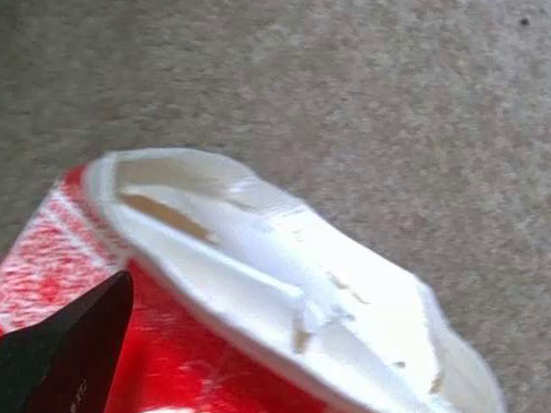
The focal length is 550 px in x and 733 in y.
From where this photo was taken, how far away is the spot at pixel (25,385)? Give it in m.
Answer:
0.089 m
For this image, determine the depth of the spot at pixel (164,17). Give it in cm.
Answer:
19.7 cm
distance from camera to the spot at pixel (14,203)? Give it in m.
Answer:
0.177 m
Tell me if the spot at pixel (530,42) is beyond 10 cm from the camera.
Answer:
yes
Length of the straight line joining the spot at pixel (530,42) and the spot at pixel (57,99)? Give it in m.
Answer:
0.169 m
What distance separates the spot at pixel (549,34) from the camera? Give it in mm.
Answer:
208 mm
